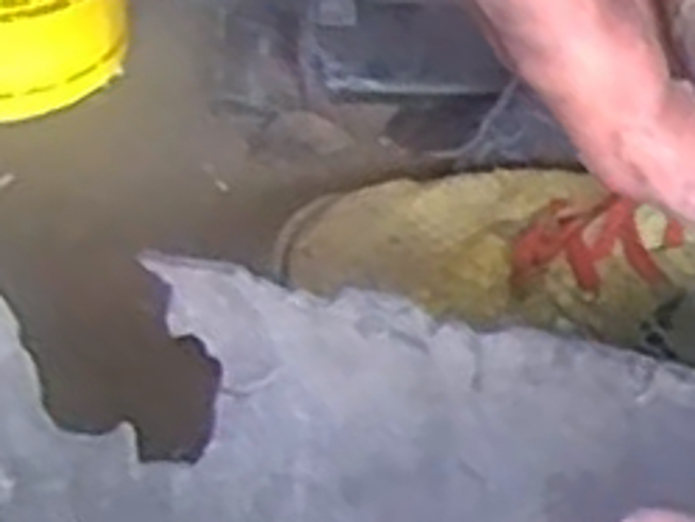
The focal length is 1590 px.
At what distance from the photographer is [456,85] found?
1.947ft

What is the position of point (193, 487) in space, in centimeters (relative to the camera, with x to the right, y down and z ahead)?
(-3.1, 4.6, 33.4)

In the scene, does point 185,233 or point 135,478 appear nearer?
point 135,478

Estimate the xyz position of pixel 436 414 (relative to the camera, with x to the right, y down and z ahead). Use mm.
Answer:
(17, 29, 307)

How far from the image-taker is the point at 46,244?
0.534 meters

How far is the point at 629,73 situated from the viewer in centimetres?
21.4

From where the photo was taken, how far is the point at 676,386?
27.7 centimetres

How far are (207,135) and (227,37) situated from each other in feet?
0.180

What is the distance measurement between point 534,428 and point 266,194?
0.282m

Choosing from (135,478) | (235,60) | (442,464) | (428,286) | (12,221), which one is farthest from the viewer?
(235,60)

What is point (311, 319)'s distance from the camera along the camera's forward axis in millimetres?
322

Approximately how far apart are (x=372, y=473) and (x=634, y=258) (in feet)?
0.517

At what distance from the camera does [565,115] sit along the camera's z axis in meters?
0.218

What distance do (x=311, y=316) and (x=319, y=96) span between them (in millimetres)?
274

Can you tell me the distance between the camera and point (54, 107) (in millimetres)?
589

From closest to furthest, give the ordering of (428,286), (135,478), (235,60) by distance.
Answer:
(135,478) < (428,286) < (235,60)

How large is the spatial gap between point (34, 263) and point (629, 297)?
0.651ft

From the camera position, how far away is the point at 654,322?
440 mm

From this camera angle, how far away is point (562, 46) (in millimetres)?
211

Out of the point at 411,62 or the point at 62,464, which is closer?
the point at 62,464

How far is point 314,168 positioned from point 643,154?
14.14 inches

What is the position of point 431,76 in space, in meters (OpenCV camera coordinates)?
(0.031, -0.069, 0.592)

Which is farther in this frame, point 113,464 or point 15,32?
point 15,32
